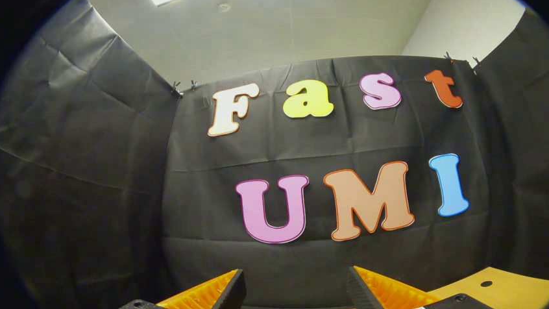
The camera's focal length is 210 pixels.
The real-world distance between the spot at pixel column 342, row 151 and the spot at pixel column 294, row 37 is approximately 1788 mm.
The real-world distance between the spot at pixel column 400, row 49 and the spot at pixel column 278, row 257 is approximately 2470 mm.
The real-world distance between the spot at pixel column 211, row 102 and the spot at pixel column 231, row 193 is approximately 607 mm.
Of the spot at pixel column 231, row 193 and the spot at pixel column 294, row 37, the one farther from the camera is the spot at pixel column 294, row 37.
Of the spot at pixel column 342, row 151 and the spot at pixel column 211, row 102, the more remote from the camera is the spot at pixel column 211, row 102.
